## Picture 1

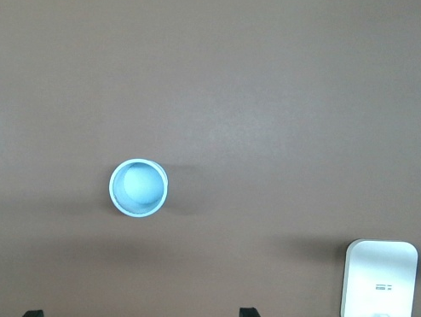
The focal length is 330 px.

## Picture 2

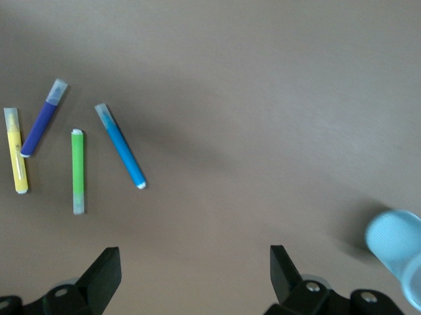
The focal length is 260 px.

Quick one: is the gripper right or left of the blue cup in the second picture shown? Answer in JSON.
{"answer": "left"}
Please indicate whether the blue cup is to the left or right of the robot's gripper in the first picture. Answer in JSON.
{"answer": "left"}
